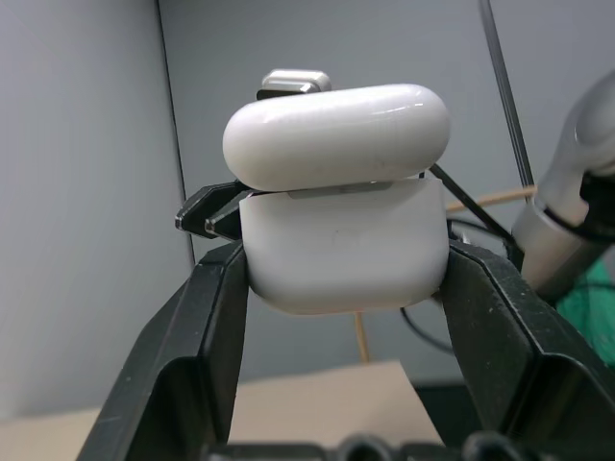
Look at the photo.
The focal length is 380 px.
Seen from the camera, which is farther off, the point at x=335, y=288 or the point at x=506, y=328? Answer in a sentence. For the point at x=335, y=288 versus the point at x=506, y=328, the deeper object is the point at x=335, y=288.
Seen from the camera, which is farther off, the point at x=212, y=443 or the point at x=449, y=246? Answer in a sentence. For the point at x=212, y=443 versus the point at x=449, y=246, the deeper object is the point at x=449, y=246.
Seen from the camera, which is farther off, the case at x=341, y=241 or the point at x=204, y=323? Answer in a sentence. For the case at x=341, y=241 versus the point at x=204, y=323, the deeper object is the case at x=341, y=241.
Determine whether the point at x=194, y=313 is positioned at a distance of less than 4.7 in from the camera. Write 1 for yes and 0 for no. 1
